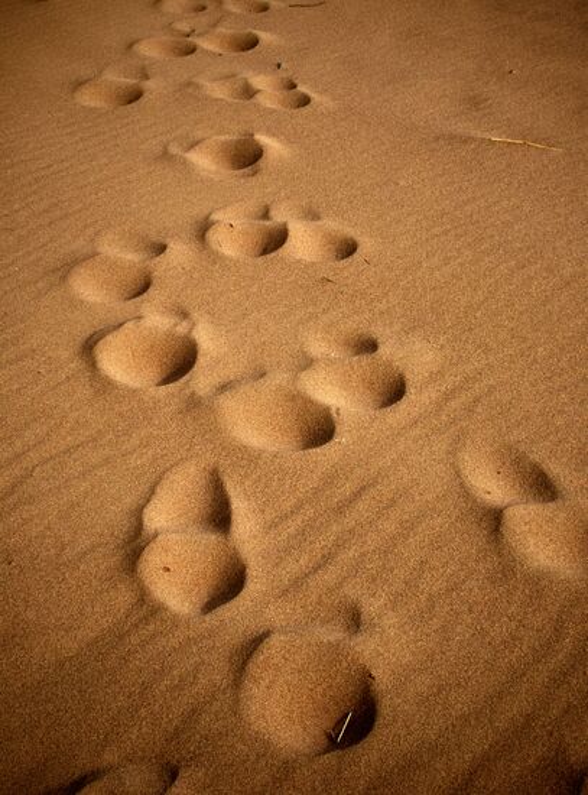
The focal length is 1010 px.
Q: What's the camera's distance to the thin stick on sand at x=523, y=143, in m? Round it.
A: roughly 1.3 m
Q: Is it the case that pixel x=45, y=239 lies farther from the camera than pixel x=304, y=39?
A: nope
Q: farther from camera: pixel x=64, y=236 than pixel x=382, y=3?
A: nope
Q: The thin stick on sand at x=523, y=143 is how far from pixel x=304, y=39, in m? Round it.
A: roughly 0.5 m
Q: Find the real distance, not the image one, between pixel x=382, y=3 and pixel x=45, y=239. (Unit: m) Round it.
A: roughly 0.9 m
